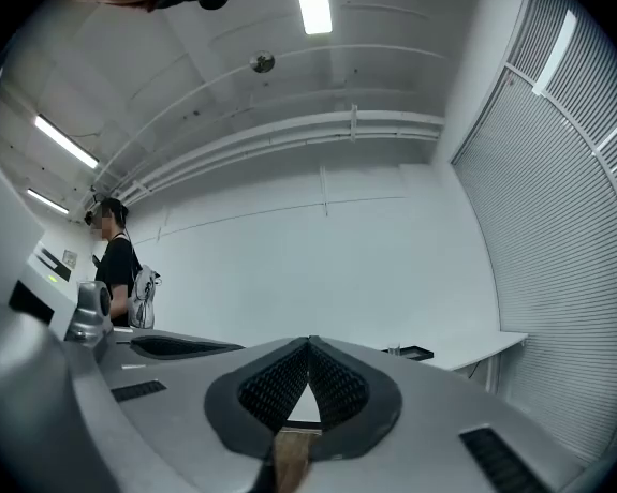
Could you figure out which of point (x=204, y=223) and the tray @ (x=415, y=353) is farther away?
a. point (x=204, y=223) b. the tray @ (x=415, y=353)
a.
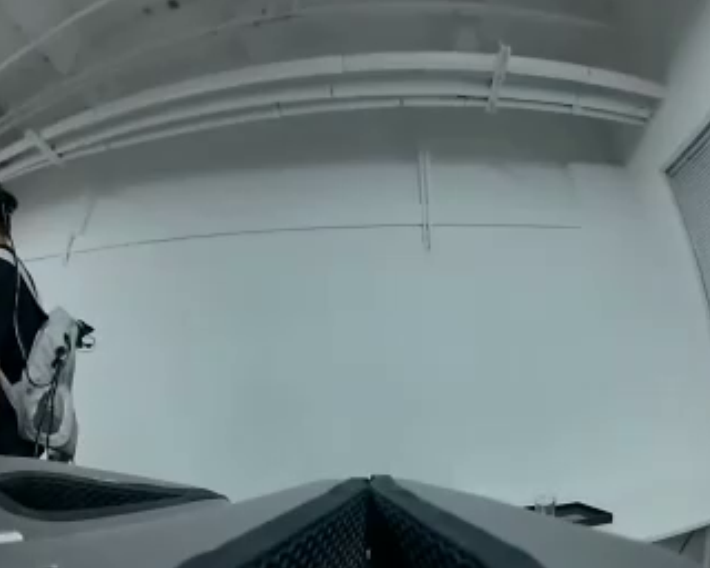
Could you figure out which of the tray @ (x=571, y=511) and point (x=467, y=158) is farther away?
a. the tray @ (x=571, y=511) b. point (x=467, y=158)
b.
